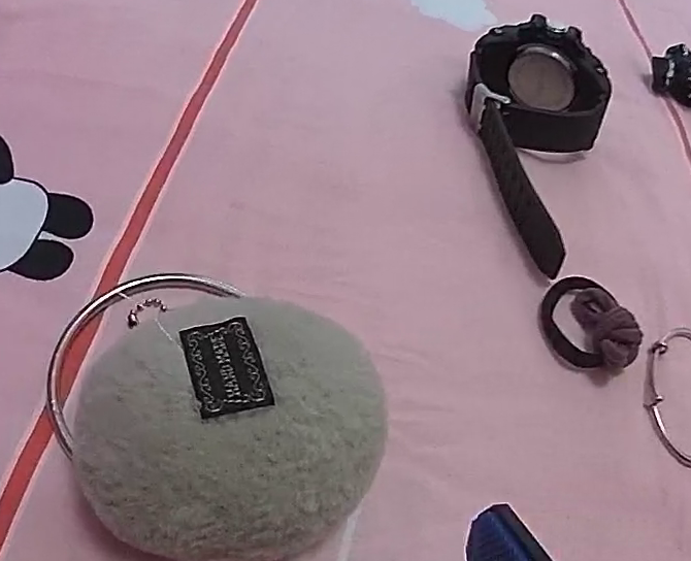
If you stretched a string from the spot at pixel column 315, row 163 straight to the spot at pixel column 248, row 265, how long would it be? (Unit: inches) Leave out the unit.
2.2
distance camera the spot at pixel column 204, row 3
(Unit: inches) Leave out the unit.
11.8
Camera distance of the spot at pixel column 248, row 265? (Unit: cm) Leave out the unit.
20.5
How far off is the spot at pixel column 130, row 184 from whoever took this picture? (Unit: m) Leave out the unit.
0.217
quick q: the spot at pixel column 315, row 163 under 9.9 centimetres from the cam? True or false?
False
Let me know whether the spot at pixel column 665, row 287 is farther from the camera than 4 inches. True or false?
True
